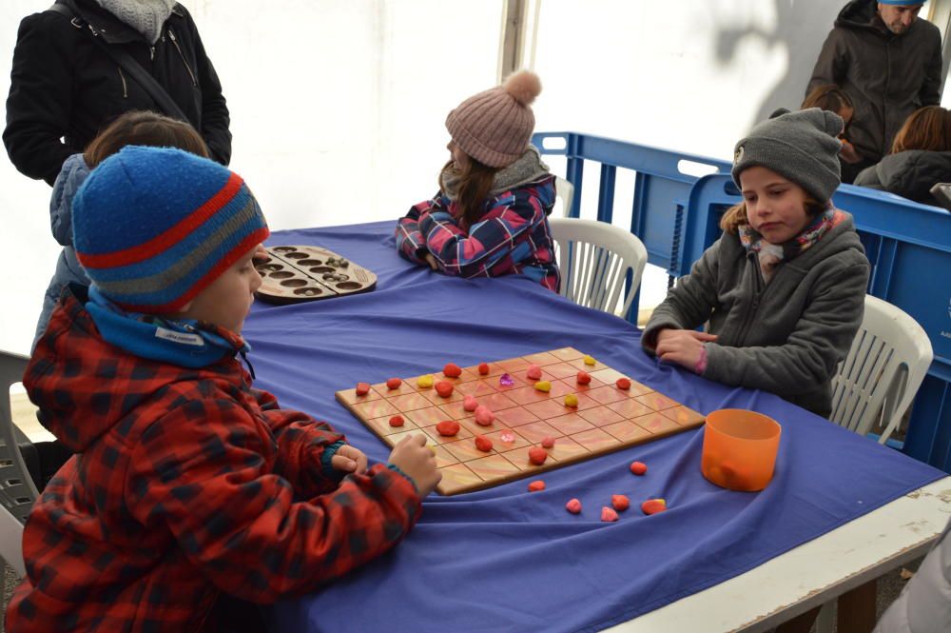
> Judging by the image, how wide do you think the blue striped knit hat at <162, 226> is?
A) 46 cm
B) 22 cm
B
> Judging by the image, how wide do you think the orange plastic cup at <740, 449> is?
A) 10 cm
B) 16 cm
A
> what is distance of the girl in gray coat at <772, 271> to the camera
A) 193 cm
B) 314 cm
A
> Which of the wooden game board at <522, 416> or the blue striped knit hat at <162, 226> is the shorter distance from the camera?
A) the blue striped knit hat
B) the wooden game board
A
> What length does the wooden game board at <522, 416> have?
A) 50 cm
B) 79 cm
A
